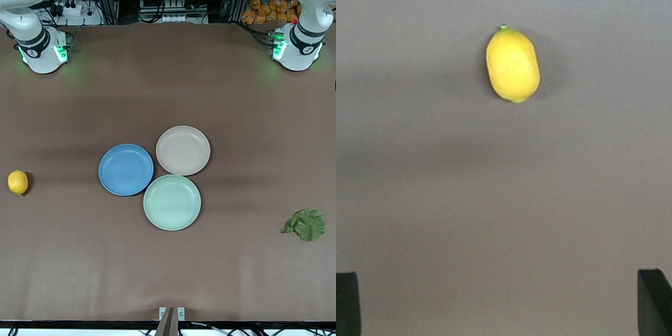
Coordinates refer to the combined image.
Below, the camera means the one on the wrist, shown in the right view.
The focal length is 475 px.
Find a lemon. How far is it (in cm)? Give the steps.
Pixel: (513, 65)
Edges: (503, 25), (520, 102)
Apparent size = √((520 - 503)² + (102 - 25)²) = 79 px
Real size ≈ 9.5 cm
Distance = focal length · real size / apparent size = 475 · 9.5 / 79 = 57.1 cm
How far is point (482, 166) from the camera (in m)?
0.628
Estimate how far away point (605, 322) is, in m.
0.679
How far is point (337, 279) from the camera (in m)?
0.142
